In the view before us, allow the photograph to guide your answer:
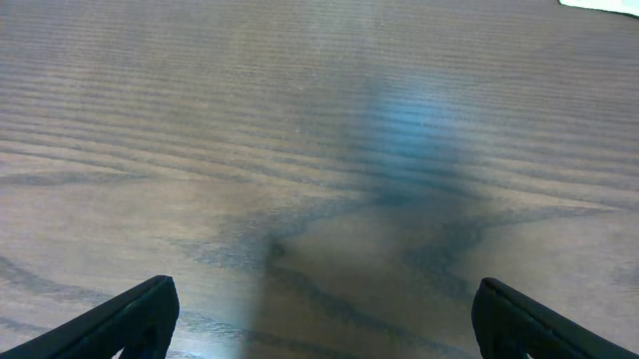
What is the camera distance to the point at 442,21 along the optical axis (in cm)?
22.2

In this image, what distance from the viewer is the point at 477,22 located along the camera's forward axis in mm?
221

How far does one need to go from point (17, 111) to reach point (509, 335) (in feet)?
0.934

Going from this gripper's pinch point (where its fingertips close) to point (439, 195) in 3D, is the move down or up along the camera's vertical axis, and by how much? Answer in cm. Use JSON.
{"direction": "up", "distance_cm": 2.5}

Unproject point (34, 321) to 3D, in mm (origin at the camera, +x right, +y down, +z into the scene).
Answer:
(-143, 70, 159)

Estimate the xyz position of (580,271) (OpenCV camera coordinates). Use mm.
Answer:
(129, 46, 160)

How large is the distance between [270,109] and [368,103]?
0.200ft

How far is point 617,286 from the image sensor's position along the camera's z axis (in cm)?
15.6

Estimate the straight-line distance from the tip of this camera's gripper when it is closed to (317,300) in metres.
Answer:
0.069

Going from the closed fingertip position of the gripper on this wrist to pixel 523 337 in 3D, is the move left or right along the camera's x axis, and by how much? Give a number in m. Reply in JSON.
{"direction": "right", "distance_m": 0.046}

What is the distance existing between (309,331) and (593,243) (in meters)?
0.151

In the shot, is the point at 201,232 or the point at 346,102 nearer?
the point at 201,232

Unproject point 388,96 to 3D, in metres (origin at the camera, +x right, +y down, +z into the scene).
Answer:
(0.042, -0.052, 0.201)

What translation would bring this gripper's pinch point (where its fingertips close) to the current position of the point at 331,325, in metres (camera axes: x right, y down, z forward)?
(0.006, 0.036, 0.060)

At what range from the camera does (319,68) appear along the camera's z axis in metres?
0.210

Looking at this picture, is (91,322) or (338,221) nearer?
(91,322)

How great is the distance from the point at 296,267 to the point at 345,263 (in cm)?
2.5

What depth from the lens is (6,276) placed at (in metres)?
0.168

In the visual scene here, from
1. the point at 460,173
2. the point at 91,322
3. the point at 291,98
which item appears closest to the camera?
the point at 91,322

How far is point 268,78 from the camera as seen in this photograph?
209 millimetres

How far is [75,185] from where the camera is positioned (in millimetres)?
185

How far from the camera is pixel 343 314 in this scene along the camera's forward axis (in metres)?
0.157

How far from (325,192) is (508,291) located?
0.359ft

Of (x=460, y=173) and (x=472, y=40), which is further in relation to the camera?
(x=472, y=40)

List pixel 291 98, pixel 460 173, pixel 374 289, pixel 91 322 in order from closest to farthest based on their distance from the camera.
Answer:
pixel 91 322 < pixel 374 289 < pixel 460 173 < pixel 291 98

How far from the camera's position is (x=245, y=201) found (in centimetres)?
17.9

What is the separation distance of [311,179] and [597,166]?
0.161m
